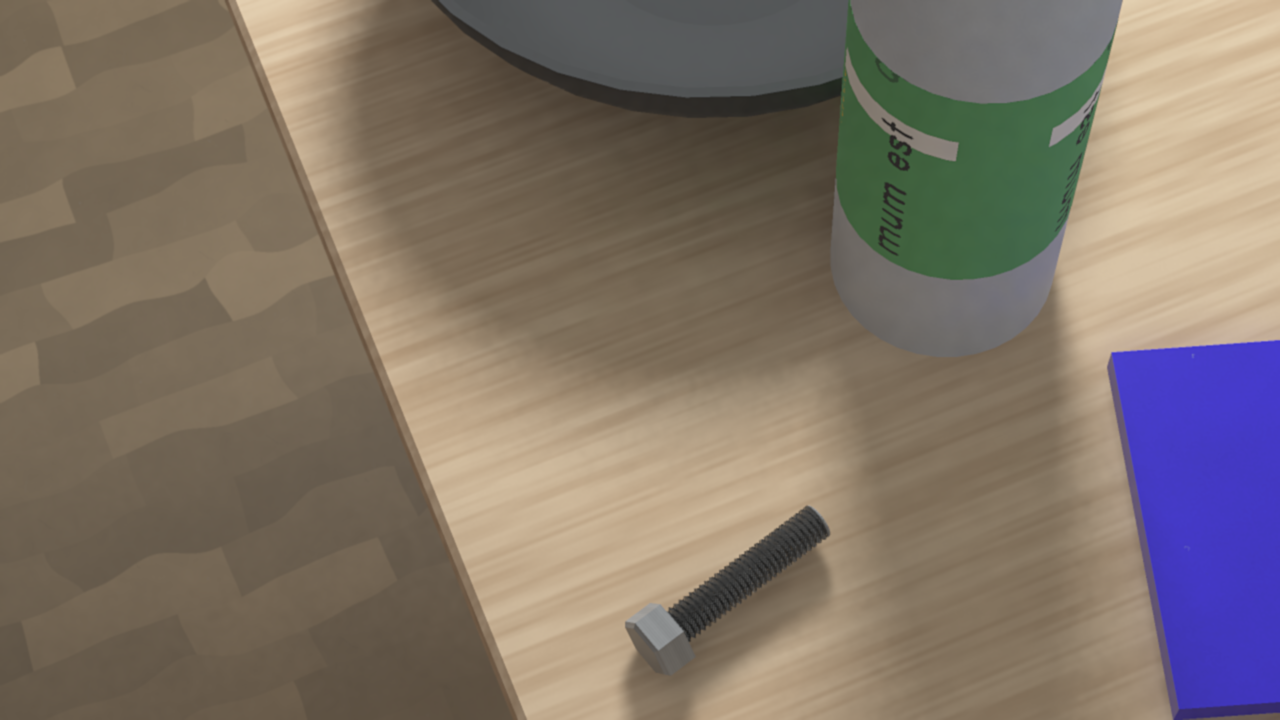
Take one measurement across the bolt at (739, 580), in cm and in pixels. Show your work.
Actual size ≈ 5.7 cm
Endpoints: (640, 654), (823, 518)
Apparent size = √((823 - 640)² + (654 - 518)²) = 228 px
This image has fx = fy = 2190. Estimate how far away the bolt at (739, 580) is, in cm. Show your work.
Distance from the camera = focal length × actual size / apparent size = 2190 × 5.7 / 228 = 54.8 cm
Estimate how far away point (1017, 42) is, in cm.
45.6
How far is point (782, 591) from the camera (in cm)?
54.6
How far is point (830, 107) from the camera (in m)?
0.61
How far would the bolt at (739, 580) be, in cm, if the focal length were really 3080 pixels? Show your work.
Distance from the camera = focal length × actual size / apparent size = 3080 × 5.7 / 228 = 77.0 cm
